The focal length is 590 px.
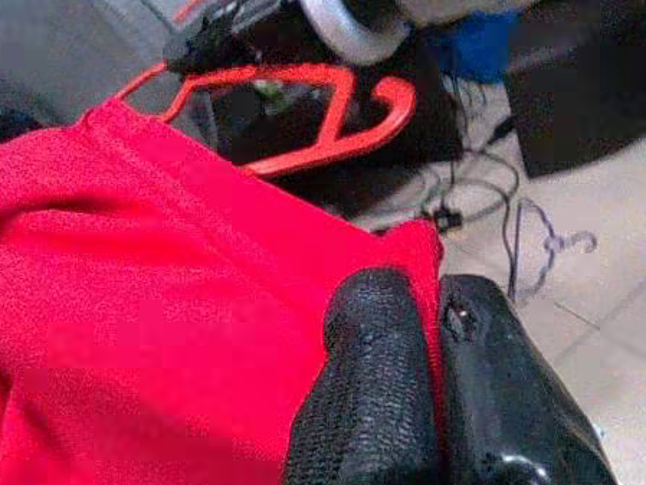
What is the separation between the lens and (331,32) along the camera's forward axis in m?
0.23

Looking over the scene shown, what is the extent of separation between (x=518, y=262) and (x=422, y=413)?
121.1 cm

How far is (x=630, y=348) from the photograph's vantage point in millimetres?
949

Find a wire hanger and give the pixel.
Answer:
(548, 249)

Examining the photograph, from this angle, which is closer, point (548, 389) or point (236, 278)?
point (548, 389)

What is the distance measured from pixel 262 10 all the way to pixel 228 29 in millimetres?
31

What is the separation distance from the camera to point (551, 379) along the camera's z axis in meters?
0.07

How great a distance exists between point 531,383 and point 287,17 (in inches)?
8.09

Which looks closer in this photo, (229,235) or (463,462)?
(463,462)

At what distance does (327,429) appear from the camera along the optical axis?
2.41 inches

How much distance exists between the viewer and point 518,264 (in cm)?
119.8

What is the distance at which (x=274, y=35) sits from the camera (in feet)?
0.79

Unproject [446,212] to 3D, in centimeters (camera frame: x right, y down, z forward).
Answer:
(29.7, -7.0, 138.6)

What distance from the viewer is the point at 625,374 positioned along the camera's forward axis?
920mm

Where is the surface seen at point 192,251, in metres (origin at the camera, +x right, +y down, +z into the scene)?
(-0.033, 0.002, 0.152)

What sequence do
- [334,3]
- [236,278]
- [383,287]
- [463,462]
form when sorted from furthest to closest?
1. [334,3]
2. [236,278]
3. [383,287]
4. [463,462]

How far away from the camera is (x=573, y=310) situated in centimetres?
105.2
